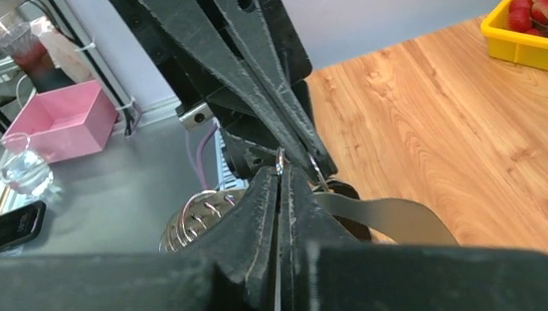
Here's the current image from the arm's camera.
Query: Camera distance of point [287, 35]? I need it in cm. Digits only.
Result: 22.0
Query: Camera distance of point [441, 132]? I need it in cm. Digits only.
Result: 62.0
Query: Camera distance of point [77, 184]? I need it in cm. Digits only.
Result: 76.4
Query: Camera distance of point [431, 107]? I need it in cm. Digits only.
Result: 65.6
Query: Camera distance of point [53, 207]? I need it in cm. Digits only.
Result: 74.2
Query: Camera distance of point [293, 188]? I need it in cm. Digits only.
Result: 11.9
